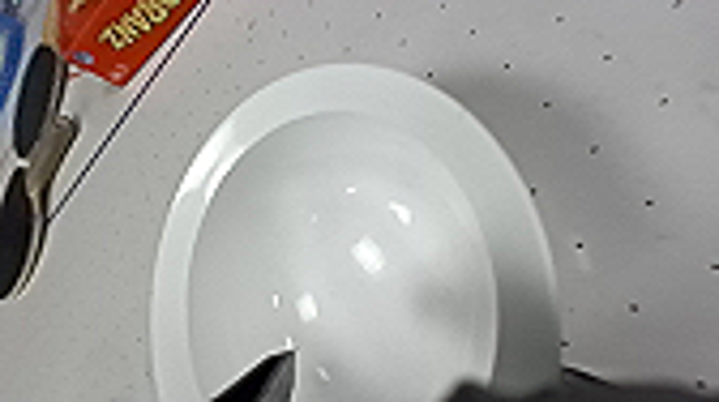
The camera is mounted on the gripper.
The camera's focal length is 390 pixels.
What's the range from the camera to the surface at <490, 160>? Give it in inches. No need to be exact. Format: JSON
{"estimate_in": 4}

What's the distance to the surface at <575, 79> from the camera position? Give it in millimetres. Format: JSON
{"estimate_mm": 145}

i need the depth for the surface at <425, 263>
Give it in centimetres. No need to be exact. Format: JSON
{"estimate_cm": 14}

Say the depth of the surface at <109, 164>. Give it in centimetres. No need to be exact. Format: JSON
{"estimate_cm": 35}

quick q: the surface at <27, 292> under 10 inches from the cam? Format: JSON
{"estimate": false}

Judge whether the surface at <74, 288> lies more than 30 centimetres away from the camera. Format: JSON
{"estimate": true}

